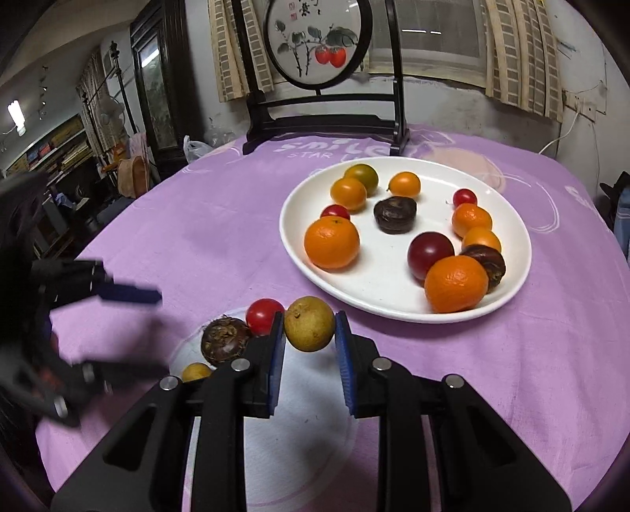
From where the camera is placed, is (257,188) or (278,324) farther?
(257,188)

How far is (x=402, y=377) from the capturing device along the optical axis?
69 millimetres

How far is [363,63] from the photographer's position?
0.763 m

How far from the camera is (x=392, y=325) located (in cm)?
16.6

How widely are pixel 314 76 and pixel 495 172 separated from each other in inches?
15.14

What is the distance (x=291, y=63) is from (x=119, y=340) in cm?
58.3

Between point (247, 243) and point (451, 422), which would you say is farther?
point (247, 243)

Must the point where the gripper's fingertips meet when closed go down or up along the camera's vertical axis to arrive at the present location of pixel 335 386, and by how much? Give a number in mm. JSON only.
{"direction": "down", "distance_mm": 47}

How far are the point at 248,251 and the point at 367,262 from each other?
0.123 meters

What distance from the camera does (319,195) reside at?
279 millimetres

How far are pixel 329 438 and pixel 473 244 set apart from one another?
0.165m

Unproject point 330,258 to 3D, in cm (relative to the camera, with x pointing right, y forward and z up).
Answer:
(1.4, 18.6, -0.1)

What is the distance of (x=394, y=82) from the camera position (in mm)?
325

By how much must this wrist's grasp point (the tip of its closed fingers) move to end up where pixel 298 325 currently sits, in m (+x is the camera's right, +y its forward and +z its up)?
(-0.007, -0.025, 0.006)

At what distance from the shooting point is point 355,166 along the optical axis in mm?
272

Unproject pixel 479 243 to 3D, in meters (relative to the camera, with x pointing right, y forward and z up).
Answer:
(0.125, 0.150, 0.010)

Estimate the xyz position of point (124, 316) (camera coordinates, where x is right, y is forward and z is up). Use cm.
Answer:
(-20.9, 20.5, -6.5)

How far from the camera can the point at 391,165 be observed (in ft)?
0.988

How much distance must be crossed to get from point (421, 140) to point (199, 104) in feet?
5.005

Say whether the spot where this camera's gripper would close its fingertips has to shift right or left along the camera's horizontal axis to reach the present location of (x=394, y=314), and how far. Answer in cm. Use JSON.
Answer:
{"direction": "right", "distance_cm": 4.8}

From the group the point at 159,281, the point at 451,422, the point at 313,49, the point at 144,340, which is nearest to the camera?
the point at 451,422

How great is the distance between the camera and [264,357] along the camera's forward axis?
0.082 metres

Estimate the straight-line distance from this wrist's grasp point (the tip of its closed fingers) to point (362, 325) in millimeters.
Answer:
55

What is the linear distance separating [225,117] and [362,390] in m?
1.635

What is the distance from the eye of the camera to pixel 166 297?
218 millimetres

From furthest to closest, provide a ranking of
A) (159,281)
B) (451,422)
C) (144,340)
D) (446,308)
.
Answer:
(159,281) > (144,340) > (446,308) > (451,422)
